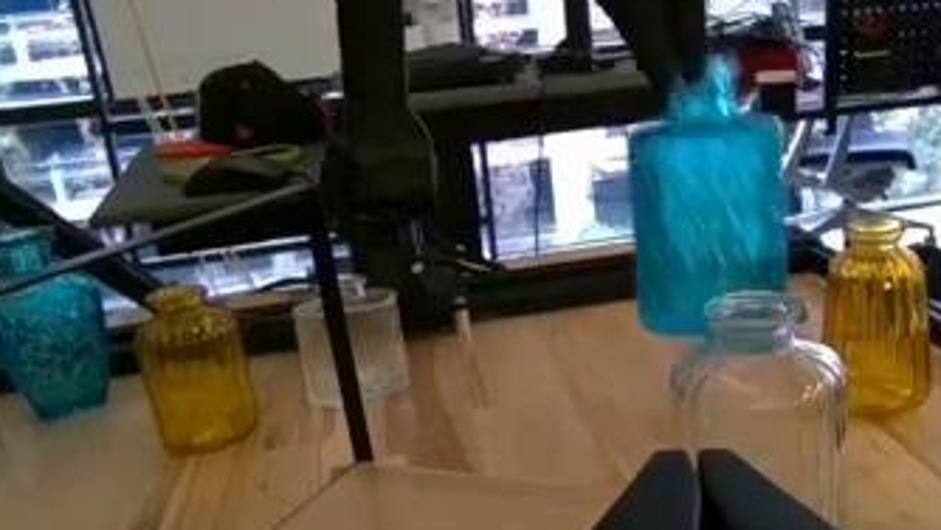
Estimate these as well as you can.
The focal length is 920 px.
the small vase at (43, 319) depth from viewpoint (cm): 62
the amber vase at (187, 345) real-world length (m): 0.10
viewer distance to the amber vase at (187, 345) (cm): 56
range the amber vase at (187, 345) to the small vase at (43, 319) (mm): 136
